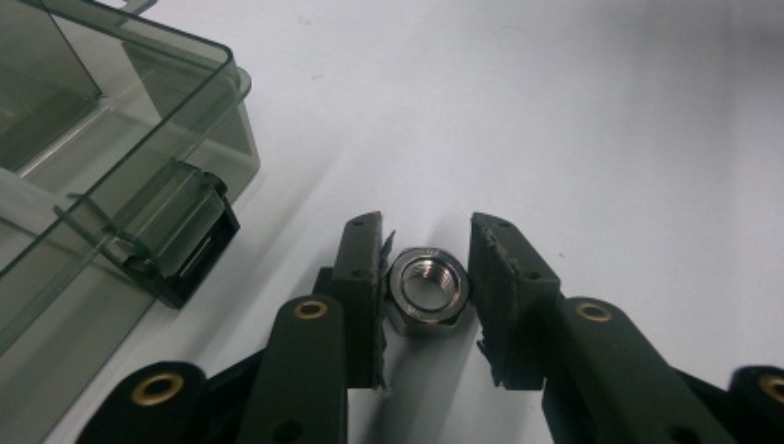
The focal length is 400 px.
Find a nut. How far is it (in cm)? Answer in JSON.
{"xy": [426, 300], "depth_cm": 9.7}
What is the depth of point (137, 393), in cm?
5.1
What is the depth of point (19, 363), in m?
0.07
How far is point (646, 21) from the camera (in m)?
0.20
